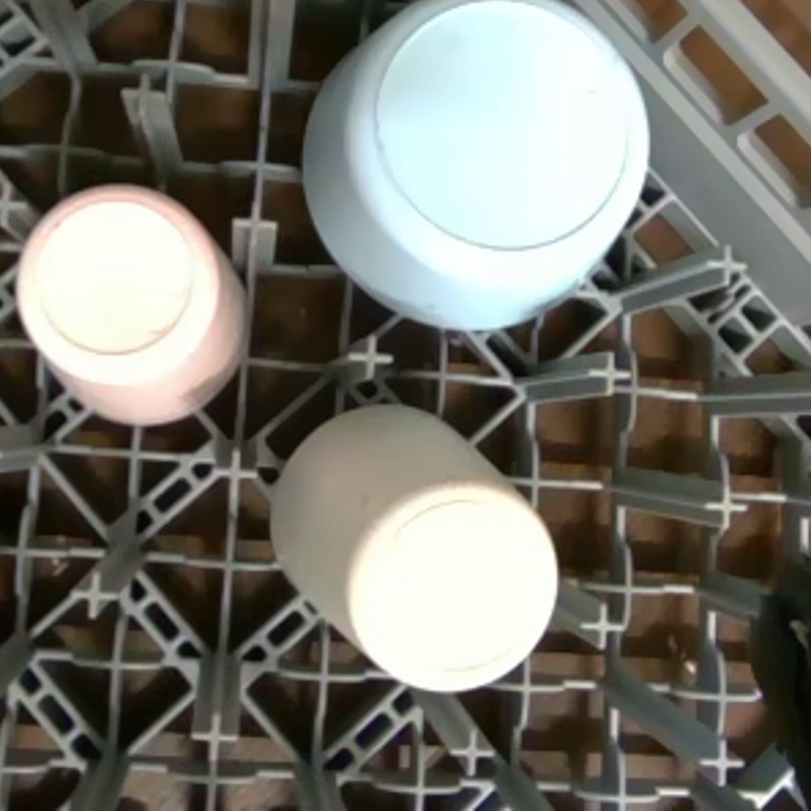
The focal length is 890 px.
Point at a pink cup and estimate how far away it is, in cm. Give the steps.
Location: (129, 288)
Edge pixels: (49, 367), (211, 242)
Size in the image = √((211 − 49)² + (367 − 242)²) = 205 px
Real size ≈ 5.7 cm
Distance = focal length × real size ÷ size in the image = 890 × 5.7 ÷ 205 = 24.7 cm
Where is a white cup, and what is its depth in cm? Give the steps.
Location: (408, 536)
Edge pixels: (338, 626), (494, 470)
Size in the image = √((494 − 338)² + (626 − 470)²) = 221 px
Real size ≈ 5.8 cm
Distance = focal length × real size ÷ size in the image = 890 × 5.8 ÷ 221 = 23.4 cm
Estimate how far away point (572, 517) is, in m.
0.351
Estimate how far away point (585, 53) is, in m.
0.279
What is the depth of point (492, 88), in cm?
27.6
